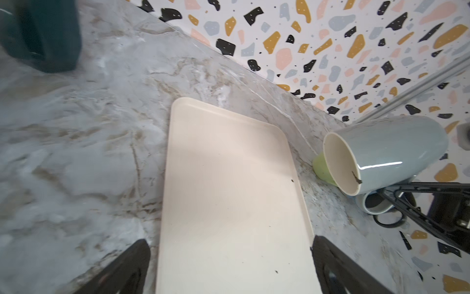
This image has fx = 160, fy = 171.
Q: If a hook dragged the mug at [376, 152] horizontally until it lined up with the picture's centre, would it move right or left? Format: JSON
A: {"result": "left"}
Q: Put a dot at the midpoint of the mug and the marble: is the marble to the dot's left or right? Format: JSON
A: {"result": "left"}
Q: If the gripper needs to retreat from the marble, does it go left or right from the camera's viewpoint? Format: JSON
A: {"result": "right"}
